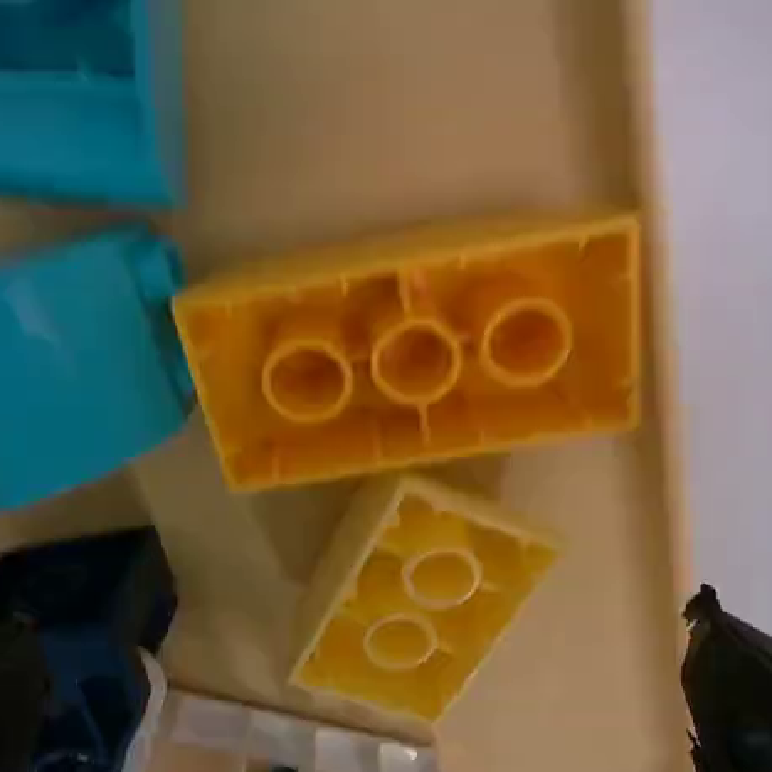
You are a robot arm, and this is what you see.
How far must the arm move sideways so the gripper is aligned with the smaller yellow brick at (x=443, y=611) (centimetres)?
1.4 centimetres to the right.
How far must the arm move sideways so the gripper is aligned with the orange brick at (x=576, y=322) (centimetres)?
3.2 centimetres to the right.
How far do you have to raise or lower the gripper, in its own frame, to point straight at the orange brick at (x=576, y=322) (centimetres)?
4.1 centimetres up.
